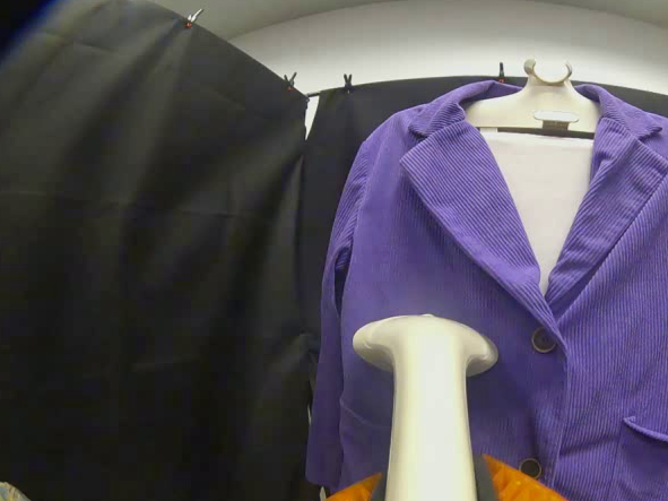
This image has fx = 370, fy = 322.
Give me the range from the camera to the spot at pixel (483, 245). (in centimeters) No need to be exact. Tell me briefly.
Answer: Depth: 30 cm.
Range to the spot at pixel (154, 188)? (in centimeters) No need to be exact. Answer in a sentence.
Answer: It's roughly 80 cm from the lens.
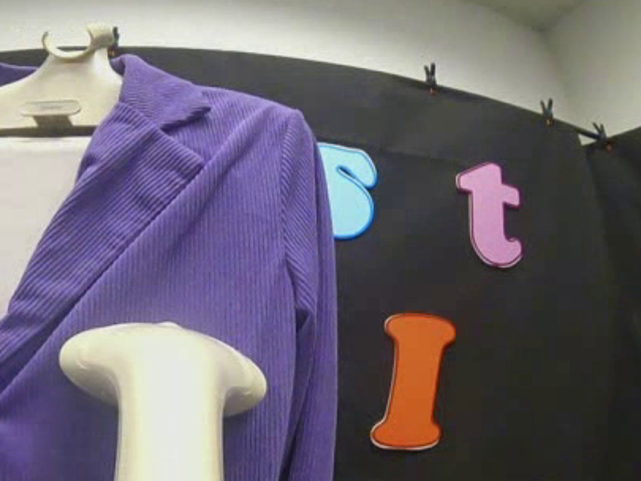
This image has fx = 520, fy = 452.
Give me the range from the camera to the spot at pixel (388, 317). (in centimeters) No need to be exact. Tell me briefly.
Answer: Depth: 106 cm.
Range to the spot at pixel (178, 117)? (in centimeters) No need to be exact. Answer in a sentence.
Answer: It's roughly 38 cm from the lens.
